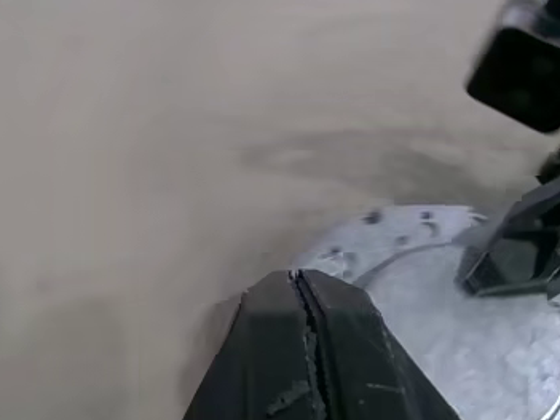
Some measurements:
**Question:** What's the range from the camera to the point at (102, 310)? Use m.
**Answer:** 0.201 metres.

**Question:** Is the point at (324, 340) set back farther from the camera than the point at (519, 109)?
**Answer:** No.

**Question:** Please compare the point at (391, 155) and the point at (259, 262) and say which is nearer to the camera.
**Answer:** The point at (259, 262).

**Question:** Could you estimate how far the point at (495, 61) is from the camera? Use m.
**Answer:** 0.197 metres.

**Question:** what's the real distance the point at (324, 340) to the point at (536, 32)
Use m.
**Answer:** 0.152 metres.

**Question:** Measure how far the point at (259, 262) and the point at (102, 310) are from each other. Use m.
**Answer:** 0.058 metres.

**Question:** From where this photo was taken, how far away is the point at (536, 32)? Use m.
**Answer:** 0.189 metres.

